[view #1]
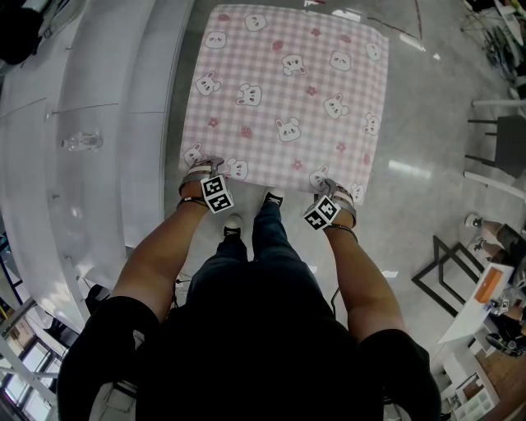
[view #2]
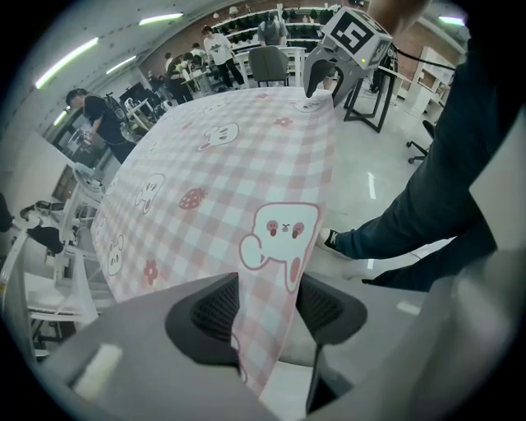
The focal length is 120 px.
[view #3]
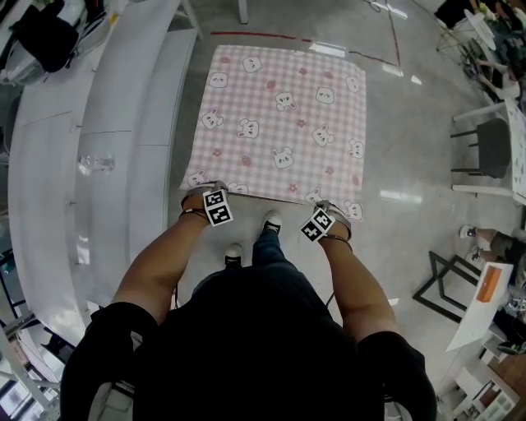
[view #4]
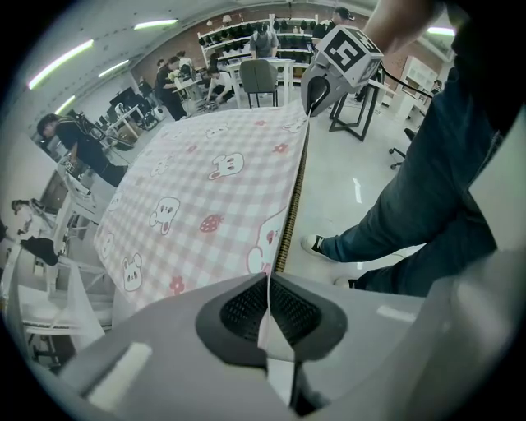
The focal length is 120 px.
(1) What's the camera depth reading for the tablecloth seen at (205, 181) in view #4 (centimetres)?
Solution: Around 22.1 cm
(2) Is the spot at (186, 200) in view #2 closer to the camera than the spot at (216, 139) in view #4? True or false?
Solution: True
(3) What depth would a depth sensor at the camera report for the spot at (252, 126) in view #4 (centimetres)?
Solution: Around 28.7 cm
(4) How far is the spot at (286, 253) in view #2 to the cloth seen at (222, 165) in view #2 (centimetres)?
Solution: Around 15.0 cm
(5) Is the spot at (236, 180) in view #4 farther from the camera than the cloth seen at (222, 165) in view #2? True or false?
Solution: True
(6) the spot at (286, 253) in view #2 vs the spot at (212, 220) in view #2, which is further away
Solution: The spot at (212, 220) in view #2
